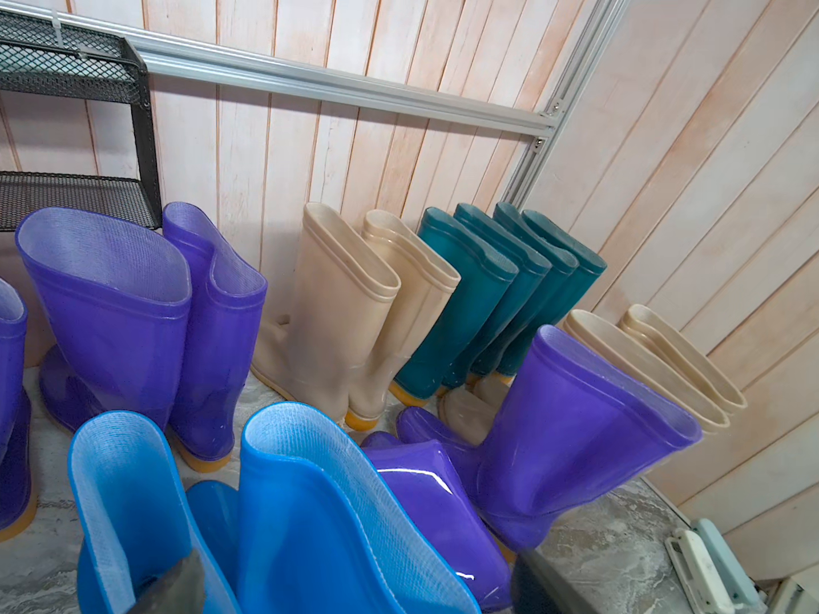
How far in front of the tool tip does the glossy purple rubber boot at pixel 107,269 sit along the gripper's axis, ignoring sideways offset in cm? Just the number.
23.0
How much do the fingers need to go left or right to get in line with the purple rain boot at pixel 228,283 in cm? Just the number. Count right as positive.
-10.5
vertical offset, wrist-cam image, gripper line to the glossy purple rubber boot at pixel 107,269
Give it in cm. Just the number. Count up as positive.
0.6
How far should I advance the hand so its fingertips are level with the purple rain boot at pixel 228,283 in cm? Just the number.
23.9
How much left-right adjustment before the fingers are lined up with the glossy purple rubber boot at pixel 107,269 in cm? Just the number. Positive means right.
-19.5
